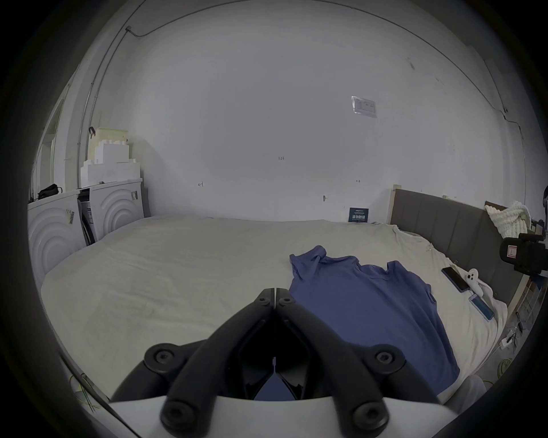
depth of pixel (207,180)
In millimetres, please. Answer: 1200 mm
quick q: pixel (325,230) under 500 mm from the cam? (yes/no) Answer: No
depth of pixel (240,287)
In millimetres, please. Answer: 448 mm
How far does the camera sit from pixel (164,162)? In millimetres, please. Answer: 1175 mm
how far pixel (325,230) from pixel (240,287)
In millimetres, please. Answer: 695 mm
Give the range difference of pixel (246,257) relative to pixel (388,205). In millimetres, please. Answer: -528 mm
